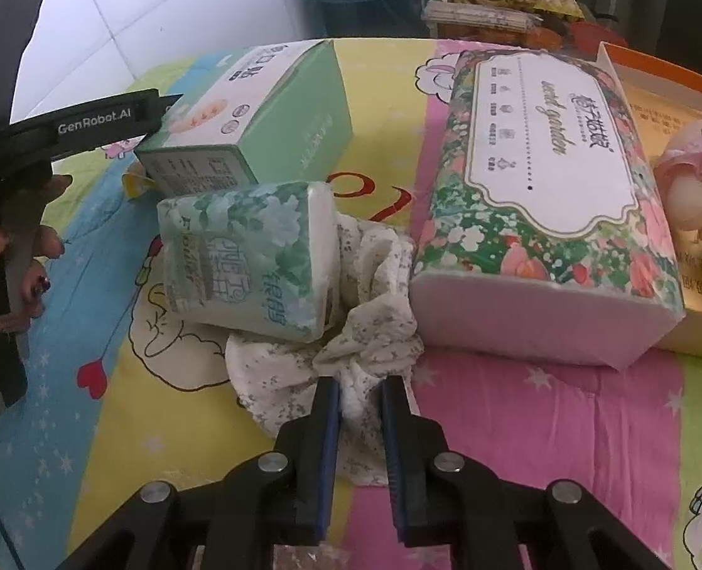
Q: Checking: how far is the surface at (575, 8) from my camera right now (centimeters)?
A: 87.0 cm
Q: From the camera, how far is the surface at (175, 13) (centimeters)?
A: 41.7 cm
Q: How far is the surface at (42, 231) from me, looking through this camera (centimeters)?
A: 15.2 cm
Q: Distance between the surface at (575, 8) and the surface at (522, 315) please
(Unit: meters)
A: 1.387 m
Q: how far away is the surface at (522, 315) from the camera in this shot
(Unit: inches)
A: 4.2 in
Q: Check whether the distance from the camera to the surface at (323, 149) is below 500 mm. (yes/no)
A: yes
